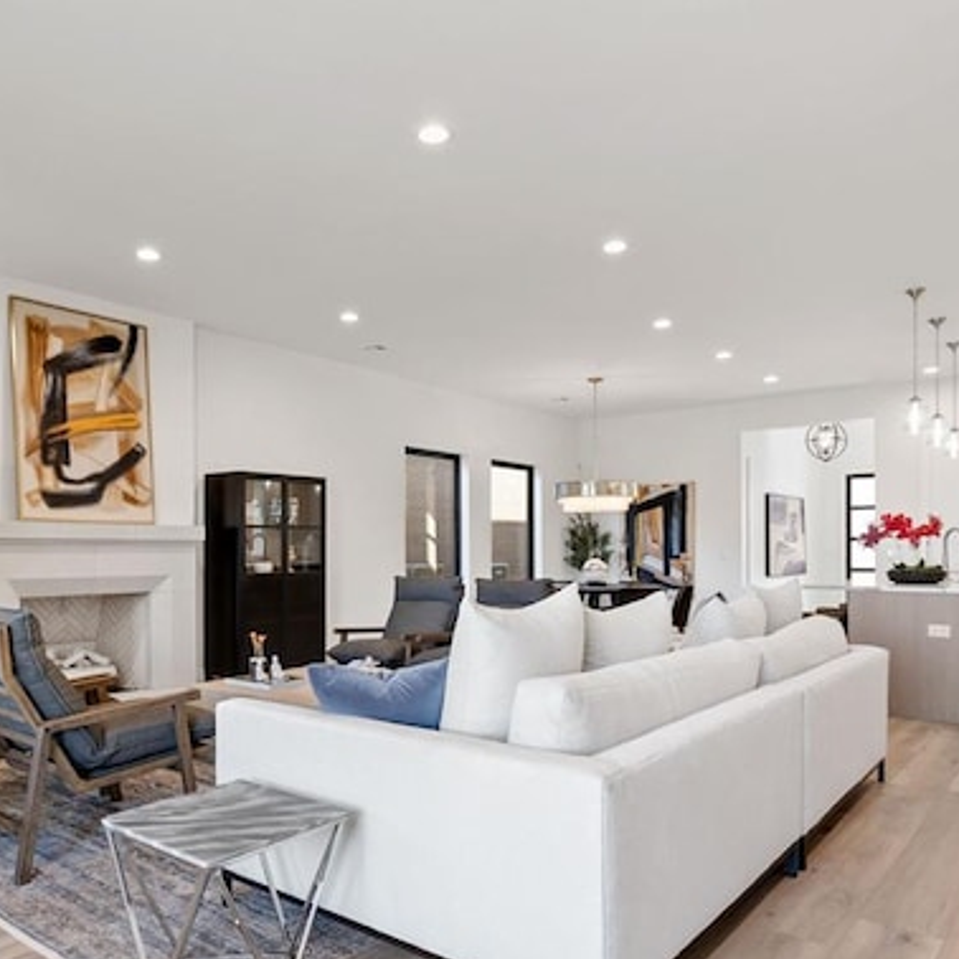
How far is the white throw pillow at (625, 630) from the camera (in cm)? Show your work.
Endpoints: (584, 650), (677, 629)
Real size ~ 32.3 cm
Apparent size = sqrt((677 - 584)**2 + (650 - 629)**2) = 95 px
Focal length ~ 840 px
Distance = focal length * real size / apparent size = 840 * 32.3 / 95 = 285.6 cm
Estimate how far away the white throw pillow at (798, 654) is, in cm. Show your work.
Endpoints: (760, 671), (845, 633)
Real size ~ 37.1 cm
Apparent size = sqrt((845 - 760)**2 + (671 - 633)**2) = 93 px
Distance = focal length * real size / apparent size = 840 * 37.1 / 93 = 335.1 cm
